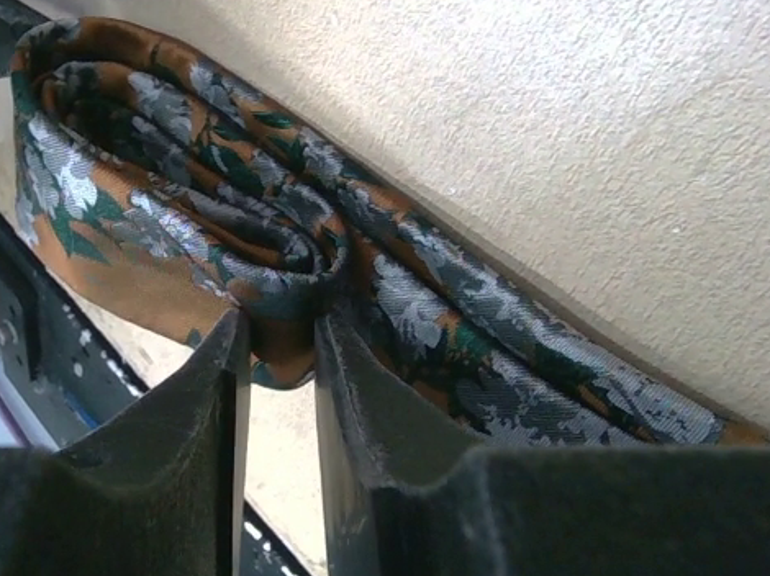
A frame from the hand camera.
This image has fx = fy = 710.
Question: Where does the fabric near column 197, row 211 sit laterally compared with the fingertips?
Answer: Left 18 mm.

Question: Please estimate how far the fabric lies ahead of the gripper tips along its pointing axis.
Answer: 17 mm.

